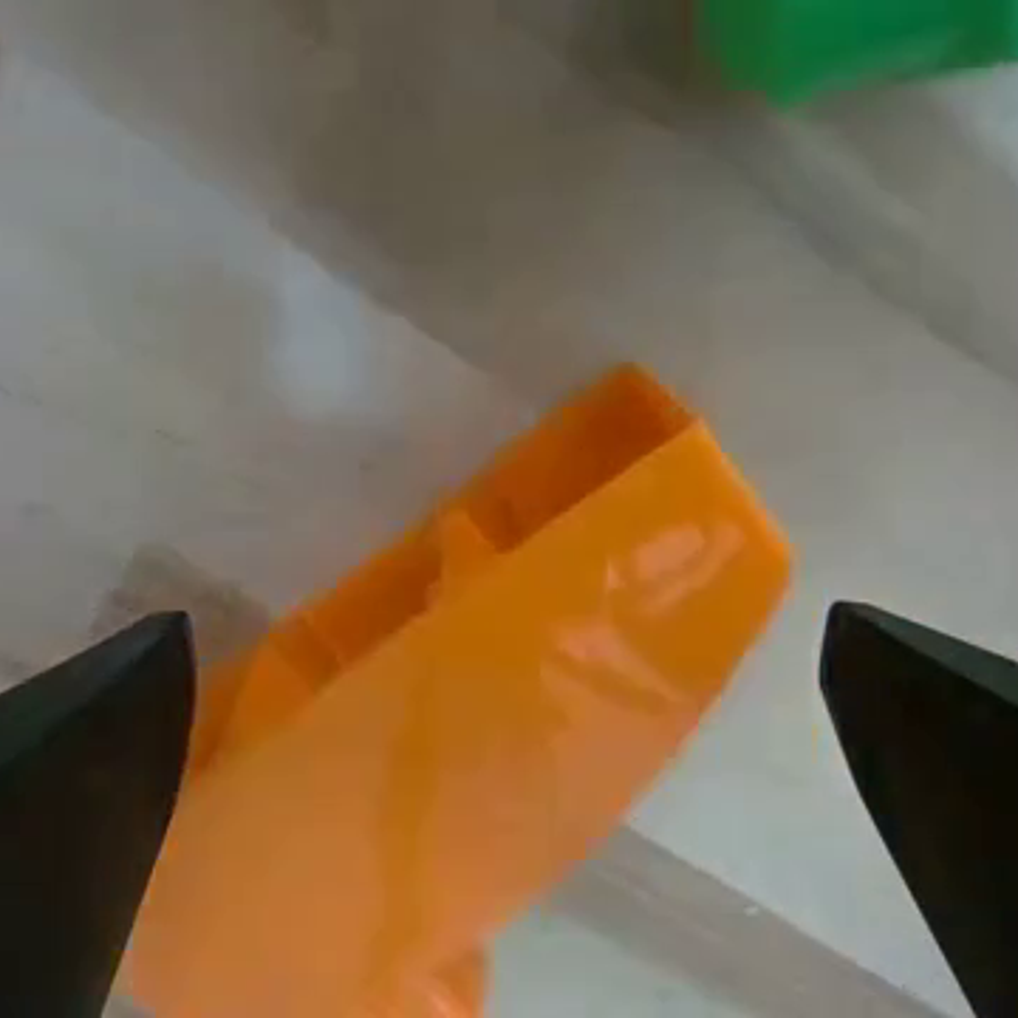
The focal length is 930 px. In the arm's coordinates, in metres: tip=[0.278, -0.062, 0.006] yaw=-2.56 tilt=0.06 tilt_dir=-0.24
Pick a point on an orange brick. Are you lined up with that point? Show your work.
Orange brick: at (479, 680)
Going straight down, the gripper lands at: (534, 658)
Error right in the image ≈ -0.006 m
Error up in the image ≈ -0.001 m
Image right, in the arm's axes = (cos(yaw), sin(yaw)) = (cos(-2.56), sin(-2.56)) = (-0.836, -0.549)
Image up, in the arm's axes = (-sin(yaw), cos(yaw)) = (0.549, -0.836)
Move = error right × image right + error up × image up = -0.006 × (-0.836, -0.549) + (-0.001) × (0.549, -0.836) = (0.004, 0.004) m
Target = tip + move = (0.278, -0.062) + (0.004, 0.004) = (0.282, -0.058) m
Length of the move = √(0.004² + 0.004²) = 0.006 m
Lined up (within 0.02 m)? 0.006 < 0.02, so yes
